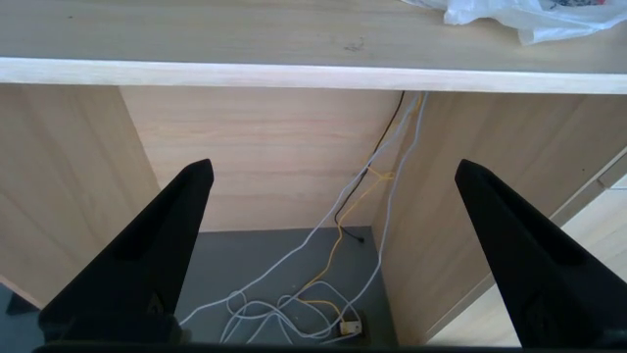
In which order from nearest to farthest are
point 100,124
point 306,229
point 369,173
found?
point 100,124 → point 369,173 → point 306,229

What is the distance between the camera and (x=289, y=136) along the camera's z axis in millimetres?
952

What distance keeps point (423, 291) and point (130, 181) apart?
82.0cm

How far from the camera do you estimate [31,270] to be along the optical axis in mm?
509

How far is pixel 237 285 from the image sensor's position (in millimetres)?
1155

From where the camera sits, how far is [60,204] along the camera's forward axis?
1.884ft

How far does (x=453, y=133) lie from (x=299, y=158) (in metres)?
0.45

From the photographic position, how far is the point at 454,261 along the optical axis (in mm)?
747

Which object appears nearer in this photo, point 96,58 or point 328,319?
point 96,58

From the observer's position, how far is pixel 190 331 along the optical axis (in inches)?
40.98

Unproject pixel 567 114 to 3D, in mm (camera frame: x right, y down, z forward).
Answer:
(352, -98, 468)

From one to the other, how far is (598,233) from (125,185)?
93.2 centimetres

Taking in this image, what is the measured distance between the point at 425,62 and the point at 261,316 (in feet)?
3.43

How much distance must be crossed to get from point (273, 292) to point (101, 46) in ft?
3.43

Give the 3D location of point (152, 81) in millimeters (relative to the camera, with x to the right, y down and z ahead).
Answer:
(-102, -63, 205)

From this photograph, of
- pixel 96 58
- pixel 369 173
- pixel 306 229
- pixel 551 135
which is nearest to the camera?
pixel 96 58

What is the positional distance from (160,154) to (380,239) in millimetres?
791

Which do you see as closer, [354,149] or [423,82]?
[423,82]

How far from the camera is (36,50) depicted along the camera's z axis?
201mm

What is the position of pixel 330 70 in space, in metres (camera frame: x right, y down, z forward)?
(0.009, -0.072, 0.211)

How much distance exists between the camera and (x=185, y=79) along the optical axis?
20.7cm

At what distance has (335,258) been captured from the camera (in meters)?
1.24
